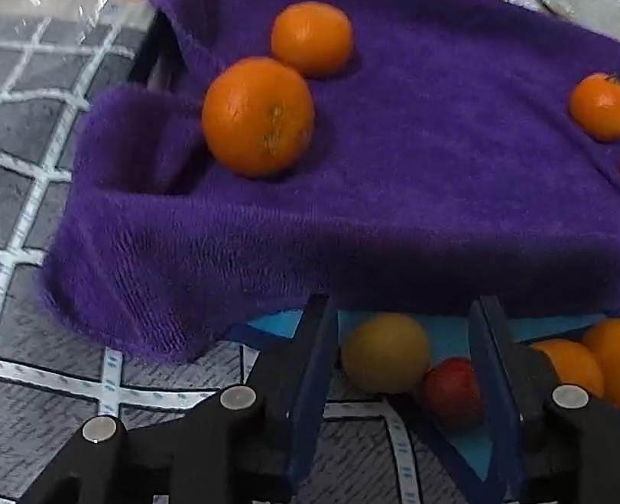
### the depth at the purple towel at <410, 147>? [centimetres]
The range from the camera to the purple towel at <410, 147> is 19.8 cm.

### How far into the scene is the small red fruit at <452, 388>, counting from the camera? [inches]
Along the camera's viewing axis, the small red fruit at <452, 388> is 4.9 in out.

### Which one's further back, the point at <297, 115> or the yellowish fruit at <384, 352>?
Of the point at <297, 115> and the yellowish fruit at <384, 352>, the more distant from the viewpoint is the point at <297, 115>.

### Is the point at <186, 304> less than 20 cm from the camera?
Yes

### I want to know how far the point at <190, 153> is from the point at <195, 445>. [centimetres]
Going straight from the point at <190, 153> to the point at <195, 445> covers 11.4 cm.

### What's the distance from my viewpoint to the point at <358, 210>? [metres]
From the lens, the point at <358, 210> is about 0.173 m away.

